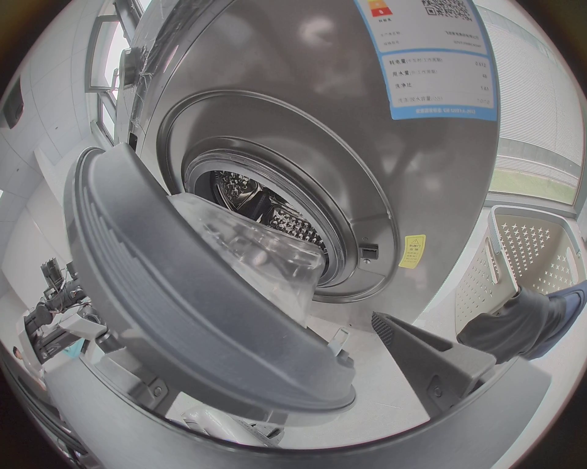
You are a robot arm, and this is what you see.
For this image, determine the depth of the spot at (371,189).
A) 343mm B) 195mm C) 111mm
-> C)
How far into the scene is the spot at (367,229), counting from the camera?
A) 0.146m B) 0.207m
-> A)
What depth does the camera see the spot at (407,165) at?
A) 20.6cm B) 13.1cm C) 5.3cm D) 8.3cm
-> D)
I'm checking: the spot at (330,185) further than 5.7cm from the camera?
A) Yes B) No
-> A)
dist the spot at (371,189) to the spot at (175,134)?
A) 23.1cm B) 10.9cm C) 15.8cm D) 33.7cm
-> A)
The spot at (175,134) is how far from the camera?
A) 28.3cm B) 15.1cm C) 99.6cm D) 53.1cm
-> B)
